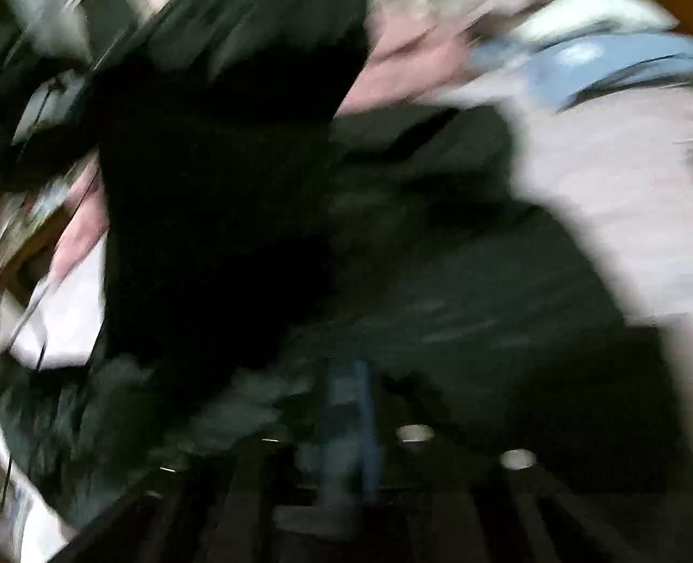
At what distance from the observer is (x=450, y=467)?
6.8cm

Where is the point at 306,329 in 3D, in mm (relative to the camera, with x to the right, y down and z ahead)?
(-26, 31, 213)

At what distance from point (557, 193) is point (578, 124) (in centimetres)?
17.8

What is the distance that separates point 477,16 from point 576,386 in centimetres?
80.1

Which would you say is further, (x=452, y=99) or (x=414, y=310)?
(x=452, y=99)

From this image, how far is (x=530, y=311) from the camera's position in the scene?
0.524 ft

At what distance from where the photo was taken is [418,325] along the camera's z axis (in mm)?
184

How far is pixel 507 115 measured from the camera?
31.8 centimetres

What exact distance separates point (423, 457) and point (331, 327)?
0.449 feet

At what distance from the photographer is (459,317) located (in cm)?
17.8

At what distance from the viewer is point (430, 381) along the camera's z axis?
154 millimetres

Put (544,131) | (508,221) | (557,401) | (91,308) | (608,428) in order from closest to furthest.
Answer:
(608,428), (557,401), (508,221), (544,131), (91,308)

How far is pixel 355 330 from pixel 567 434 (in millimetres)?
132

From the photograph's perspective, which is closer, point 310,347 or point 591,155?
point 310,347

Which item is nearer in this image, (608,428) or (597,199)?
(608,428)

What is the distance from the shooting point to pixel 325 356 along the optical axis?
0.191 m

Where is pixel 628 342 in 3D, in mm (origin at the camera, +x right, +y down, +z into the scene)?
(140, 30, 119)

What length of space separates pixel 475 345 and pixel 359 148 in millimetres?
267

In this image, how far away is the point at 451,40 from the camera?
1.733 feet

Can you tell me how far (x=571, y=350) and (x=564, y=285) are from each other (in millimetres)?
45

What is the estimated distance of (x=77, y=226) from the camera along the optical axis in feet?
2.767

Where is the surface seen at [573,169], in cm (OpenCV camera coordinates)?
(22.3, -11.0, 25.9)

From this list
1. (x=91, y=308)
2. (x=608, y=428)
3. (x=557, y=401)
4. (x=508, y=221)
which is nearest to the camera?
(x=608, y=428)
